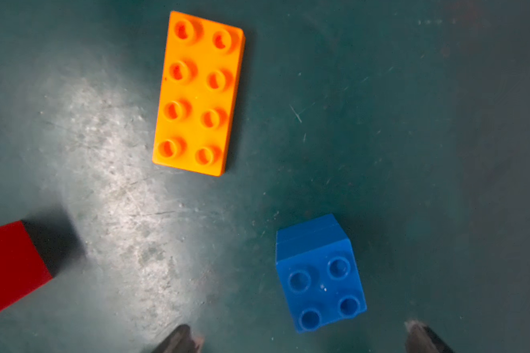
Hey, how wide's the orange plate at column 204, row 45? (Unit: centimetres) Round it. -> around 3 cm
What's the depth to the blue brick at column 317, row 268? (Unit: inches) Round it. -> around 4 in
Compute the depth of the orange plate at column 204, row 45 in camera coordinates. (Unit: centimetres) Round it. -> around 12 cm
